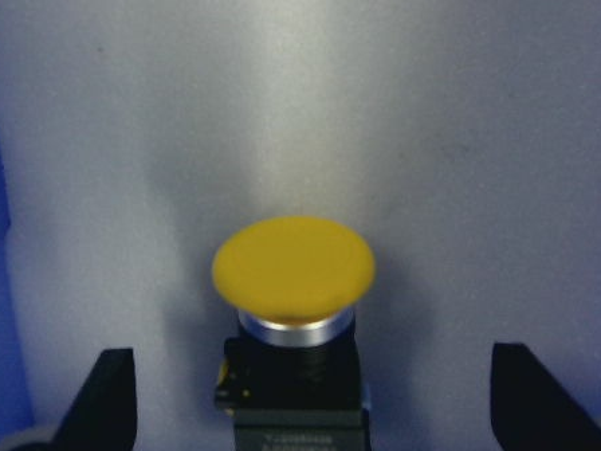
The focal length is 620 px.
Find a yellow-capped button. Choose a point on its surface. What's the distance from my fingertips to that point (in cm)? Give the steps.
Where the fingertips would meet: at (310, 364), depth ≈ 16.0 cm
Yellow-capped button: at (293, 267), depth ≈ 15.0 cm
Forward = object depth - fingertip depth = 15.0 - 16.0 = -1.0 cm
Right of the fingertips ≈ -0.5 cm
Down from the fingertips ≈ -2.7 cm
Total distance = sqrt(forward^2 + right^2 + down^2) = sqrt((-1.0)^2 + (-0.5)^2 + (-2.7)^2) = 2.9 cm
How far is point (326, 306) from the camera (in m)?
0.14
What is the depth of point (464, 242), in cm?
16.6
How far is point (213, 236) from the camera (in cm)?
17.1
